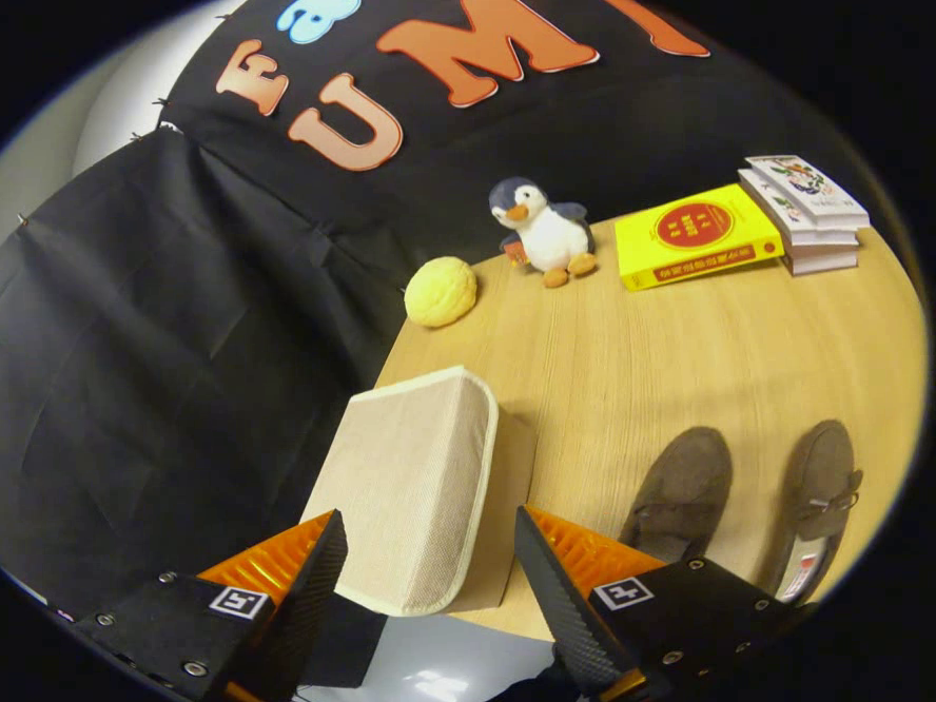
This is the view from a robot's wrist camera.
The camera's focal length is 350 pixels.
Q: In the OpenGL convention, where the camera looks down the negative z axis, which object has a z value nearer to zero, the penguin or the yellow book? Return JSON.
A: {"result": "the yellow book"}
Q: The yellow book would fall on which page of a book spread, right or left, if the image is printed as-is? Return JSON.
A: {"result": "right"}
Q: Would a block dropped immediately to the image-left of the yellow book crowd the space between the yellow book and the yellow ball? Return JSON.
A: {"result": "yes"}
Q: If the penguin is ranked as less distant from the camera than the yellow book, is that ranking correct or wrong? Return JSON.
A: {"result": "wrong"}
